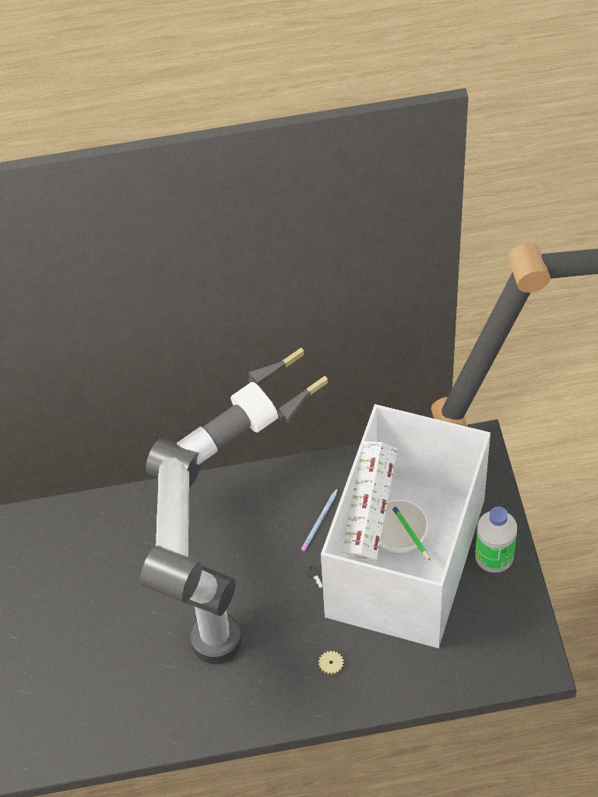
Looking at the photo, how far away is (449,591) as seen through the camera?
290.3 centimetres

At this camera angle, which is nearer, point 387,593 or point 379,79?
point 387,593

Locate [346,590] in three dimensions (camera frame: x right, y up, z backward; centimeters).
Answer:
(7.7, -31.4, -288.6)

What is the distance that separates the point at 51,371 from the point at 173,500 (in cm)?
79.0

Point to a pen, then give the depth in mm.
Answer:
[319,521], 3090 mm

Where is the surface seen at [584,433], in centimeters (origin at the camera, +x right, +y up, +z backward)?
(65.3, -8.1, -404.2)

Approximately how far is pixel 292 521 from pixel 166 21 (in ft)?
7.135

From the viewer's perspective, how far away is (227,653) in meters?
2.930

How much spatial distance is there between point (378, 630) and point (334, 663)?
0.096 meters

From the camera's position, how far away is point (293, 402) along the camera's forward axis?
2915mm

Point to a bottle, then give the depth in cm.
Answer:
(496, 540), 294.4 cm

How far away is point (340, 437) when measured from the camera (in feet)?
12.571

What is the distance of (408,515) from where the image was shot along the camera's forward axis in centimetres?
307.8

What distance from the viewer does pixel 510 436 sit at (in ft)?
13.275

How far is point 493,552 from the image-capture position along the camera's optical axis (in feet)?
9.750

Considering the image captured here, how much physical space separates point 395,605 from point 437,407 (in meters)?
0.374

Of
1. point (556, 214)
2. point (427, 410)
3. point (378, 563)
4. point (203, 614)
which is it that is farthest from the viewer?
point (556, 214)

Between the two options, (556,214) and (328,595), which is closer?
(328,595)

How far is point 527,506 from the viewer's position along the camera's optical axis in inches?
155.16
